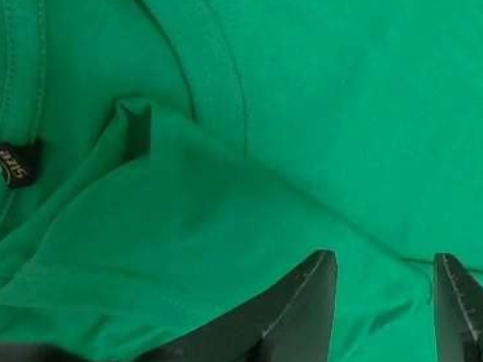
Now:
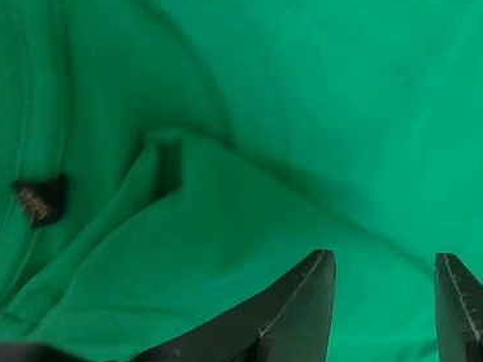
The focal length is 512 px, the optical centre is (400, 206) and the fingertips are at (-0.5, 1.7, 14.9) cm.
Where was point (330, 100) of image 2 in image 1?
[284, 78]
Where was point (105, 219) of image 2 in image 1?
[77, 180]
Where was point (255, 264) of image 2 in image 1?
[215, 228]
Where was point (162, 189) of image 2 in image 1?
[132, 152]
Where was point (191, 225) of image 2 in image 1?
[157, 187]
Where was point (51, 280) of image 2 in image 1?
[24, 238]
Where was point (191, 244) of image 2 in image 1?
[157, 206]
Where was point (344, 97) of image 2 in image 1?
[297, 77]
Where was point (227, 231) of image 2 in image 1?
[190, 195]
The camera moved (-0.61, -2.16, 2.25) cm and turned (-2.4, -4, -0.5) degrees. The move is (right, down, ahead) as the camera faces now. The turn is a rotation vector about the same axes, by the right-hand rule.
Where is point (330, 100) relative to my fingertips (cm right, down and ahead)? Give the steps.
Same point in image 1: (284, 78)
Lens distortion: small
Corrected for the turn = (284, 78) rotated by (2.4, 4, 0.5) degrees = (321, 56)
Shift in y = 56 - 100 = -44 px
Pixels from centre = 56 - 206 = -150 px
Depth = (focal length · move down - pixels from centre · move ahead) / shift = (512 · (-2.16) - (-150) · 2.25) / (-44) = (-1105.92 - (-337.5)) / (-44) = -768.42 / (-44) = 17.5 cm
Right of the camera = (x - centre x) · depth / focal length = (330 - 400) · 17.5 / 512 = -2.4 cm
Down from the camera = (y - centre y) · depth / focal length = (100 - 206) · 17.5 / 512 = -3.6 cm
Offset = (right, down, depth) - fingertips = (-2.4, -3.6, 17.5) - (-0.5, 1.7, 14.9) = (-1.9, -5.3, 2.6) cm
Between the fingers? no
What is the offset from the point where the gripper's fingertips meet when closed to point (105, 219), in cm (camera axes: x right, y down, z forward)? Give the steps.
Same point in image 1: (77, 180)
Lens distortion: small
Corrected for the turn = (77, 180) rotated by (2.4, 4, 0.5) degrees = (124, 157)
Shift in y = 157 - 219 = -62 px
Pixels from centre = 157 - 206 = -49 px
Depth = (focal length · move down - pixels from centre · move ahead) / shift = (512 · (-2.16) - (-49) · 2.25) / (-62) = (-1105.92 - (-110.25)) / (-62) = -995.67 / (-62) = 16.1 cm
Right of the camera = (x - centre x) · depth / focal length = (105 - 400) · 16.1 / 512 = -9.3 cm
Down from the camera = (y - centre y) · depth / focal length = (219 - 206) · 16.1 / 512 = 0.4 cm
Offset = (right, down, depth) - fingertips = (-9.3, 0.4, 16.1) - (-0.5, 1.7, 14.9) = (-8.8, -1.3, 1.2) cm
Between the fingers? no
